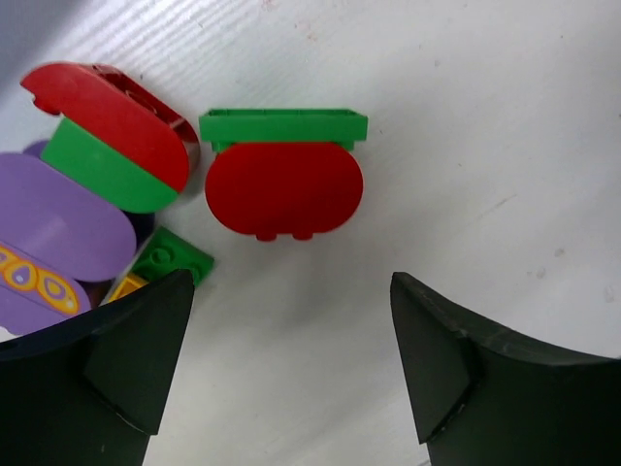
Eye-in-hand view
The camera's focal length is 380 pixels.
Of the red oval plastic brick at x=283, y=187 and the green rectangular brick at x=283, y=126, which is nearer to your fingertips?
The red oval plastic brick
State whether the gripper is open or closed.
open
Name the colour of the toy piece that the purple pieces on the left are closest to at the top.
green
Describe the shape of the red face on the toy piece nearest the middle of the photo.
a rounded oval
